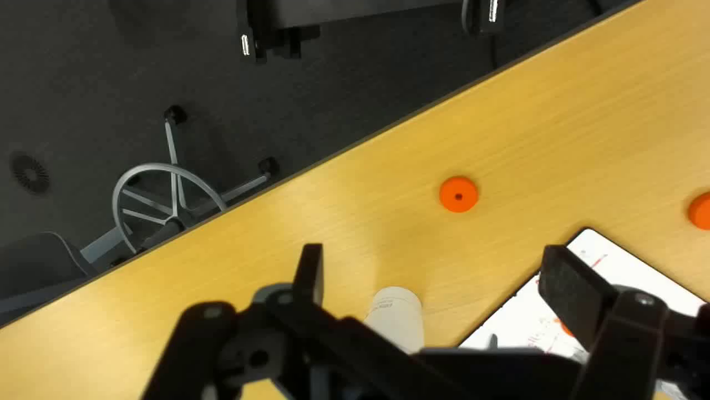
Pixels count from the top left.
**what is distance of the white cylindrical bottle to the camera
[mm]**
428

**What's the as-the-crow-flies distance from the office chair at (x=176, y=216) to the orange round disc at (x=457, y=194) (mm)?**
1393

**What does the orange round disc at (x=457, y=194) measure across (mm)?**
37

